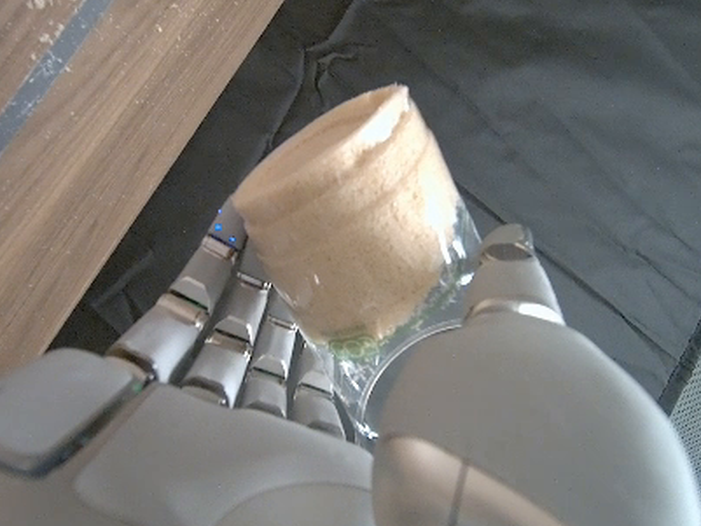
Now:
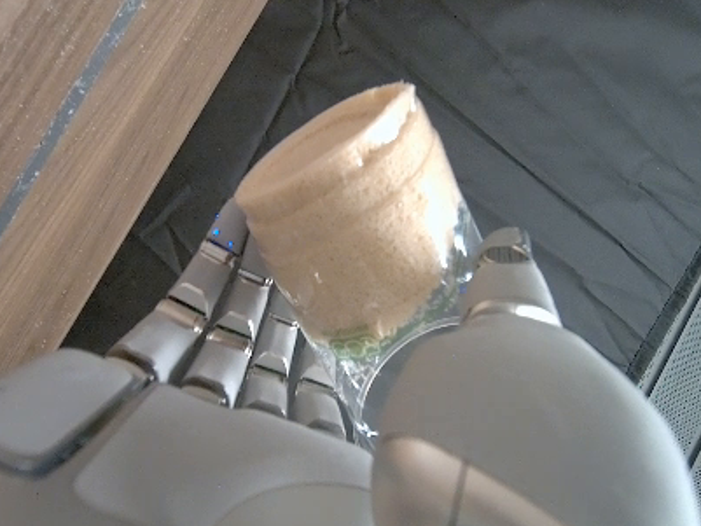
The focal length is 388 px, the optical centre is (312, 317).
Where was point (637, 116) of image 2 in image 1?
[631, 182]
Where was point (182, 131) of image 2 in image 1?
[144, 194]
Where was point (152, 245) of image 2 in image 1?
[106, 315]
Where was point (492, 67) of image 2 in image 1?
[481, 131]
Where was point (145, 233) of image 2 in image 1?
[98, 303]
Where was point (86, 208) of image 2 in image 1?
[9, 292]
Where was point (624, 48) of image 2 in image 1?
[615, 114]
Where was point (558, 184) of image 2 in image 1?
[553, 251]
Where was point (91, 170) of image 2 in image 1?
[11, 252]
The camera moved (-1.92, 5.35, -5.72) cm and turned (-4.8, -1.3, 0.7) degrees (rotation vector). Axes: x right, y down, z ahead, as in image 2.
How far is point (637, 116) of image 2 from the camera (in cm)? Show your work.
Match in image 1: (631, 182)
Lens distortion: small, but non-square pixels can throw off triangulation
Depth: about 65.5 cm
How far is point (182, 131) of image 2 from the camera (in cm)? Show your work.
Match in image 1: (144, 194)
Lens distortion: small, but non-square pixels can throw off triangulation
Depth: about 49.8 cm
